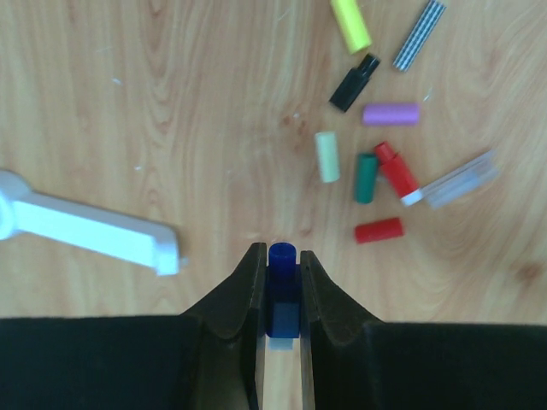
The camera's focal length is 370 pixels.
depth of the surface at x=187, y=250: 30 cm
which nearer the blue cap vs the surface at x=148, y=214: the blue cap
